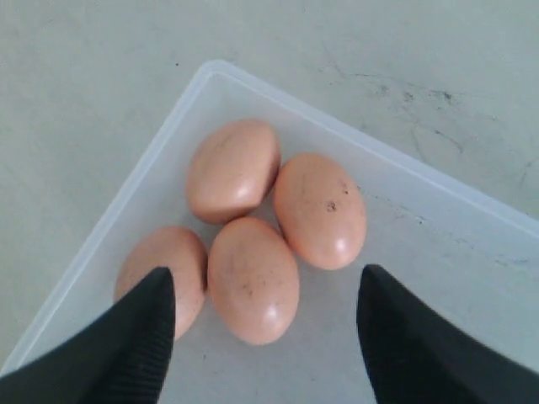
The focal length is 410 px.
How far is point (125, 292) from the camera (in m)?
0.185
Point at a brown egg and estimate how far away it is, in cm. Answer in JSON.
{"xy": [253, 277], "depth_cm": 17.8}
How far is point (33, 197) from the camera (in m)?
0.244
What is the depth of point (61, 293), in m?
0.231
